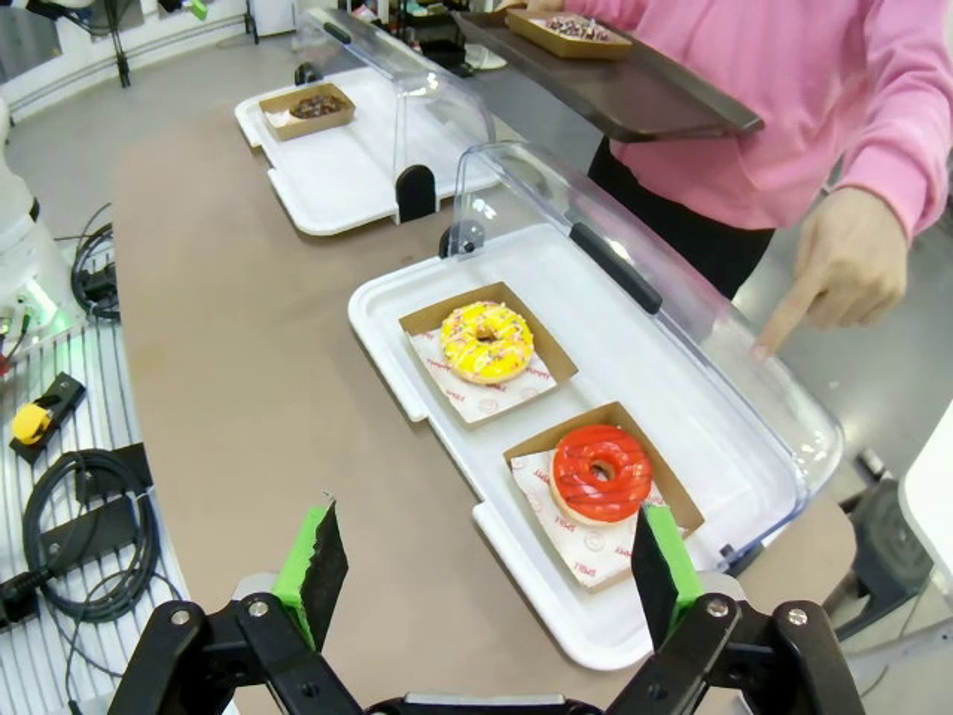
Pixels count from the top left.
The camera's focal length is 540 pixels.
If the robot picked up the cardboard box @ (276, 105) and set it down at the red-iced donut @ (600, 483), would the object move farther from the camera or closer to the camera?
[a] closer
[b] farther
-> a
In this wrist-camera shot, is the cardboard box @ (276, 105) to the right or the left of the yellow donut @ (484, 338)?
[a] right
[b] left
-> b
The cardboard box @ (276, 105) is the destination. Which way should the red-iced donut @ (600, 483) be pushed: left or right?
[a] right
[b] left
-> b
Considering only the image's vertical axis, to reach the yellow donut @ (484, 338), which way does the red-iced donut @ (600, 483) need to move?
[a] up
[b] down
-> a
